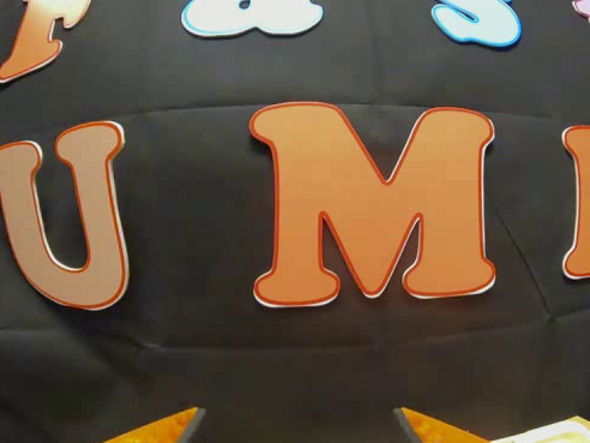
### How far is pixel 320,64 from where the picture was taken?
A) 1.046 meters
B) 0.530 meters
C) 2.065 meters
B)

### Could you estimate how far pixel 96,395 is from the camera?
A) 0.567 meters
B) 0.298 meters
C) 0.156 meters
A)

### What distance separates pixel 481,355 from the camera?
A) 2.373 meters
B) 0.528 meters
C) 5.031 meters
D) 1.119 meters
B)

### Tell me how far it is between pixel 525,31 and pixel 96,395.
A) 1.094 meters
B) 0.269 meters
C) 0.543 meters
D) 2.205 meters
A)

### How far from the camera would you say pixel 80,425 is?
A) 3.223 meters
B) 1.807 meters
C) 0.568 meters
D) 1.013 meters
C)

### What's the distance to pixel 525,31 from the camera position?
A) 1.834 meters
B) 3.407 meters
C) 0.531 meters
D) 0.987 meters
C)

